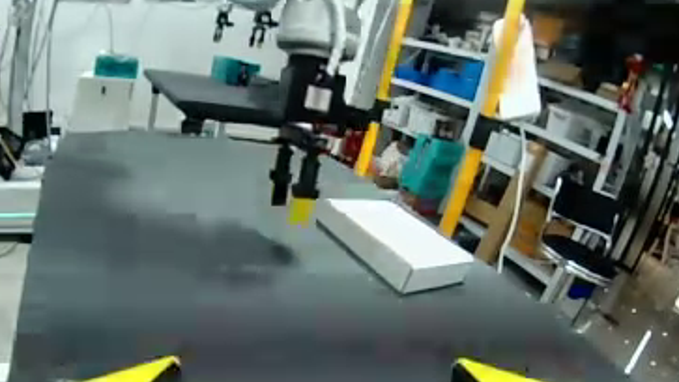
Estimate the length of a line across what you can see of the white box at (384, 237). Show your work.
Physical span ≈ 22.8 cm
Opposite edges: (329, 198), (450, 284)
Apparent span = sqrt((450 - 329)^2 + (284 - 198)^2) = 148 px
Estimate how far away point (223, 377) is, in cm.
29.4
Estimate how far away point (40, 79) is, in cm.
241.5
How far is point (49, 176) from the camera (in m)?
0.532
